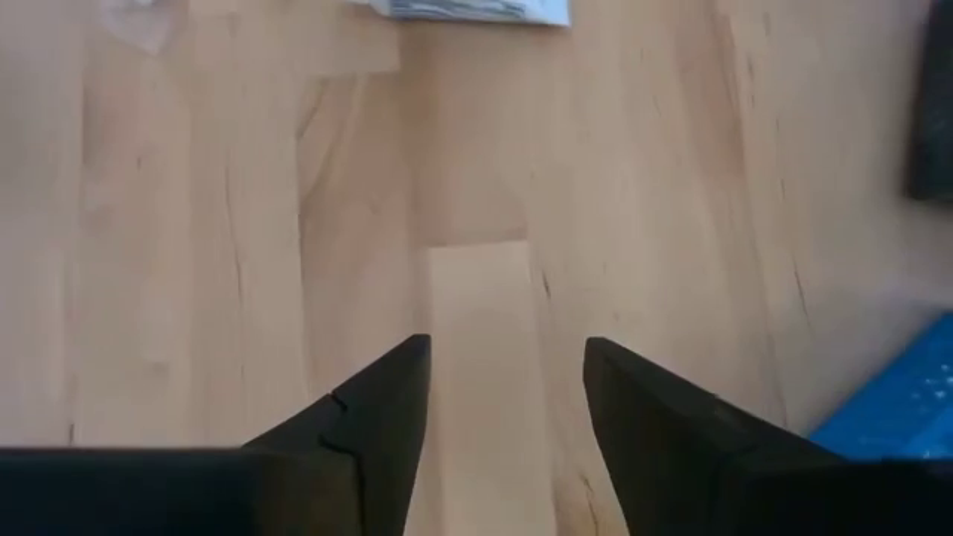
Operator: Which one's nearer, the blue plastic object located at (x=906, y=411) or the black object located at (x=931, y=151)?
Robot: blue plastic object
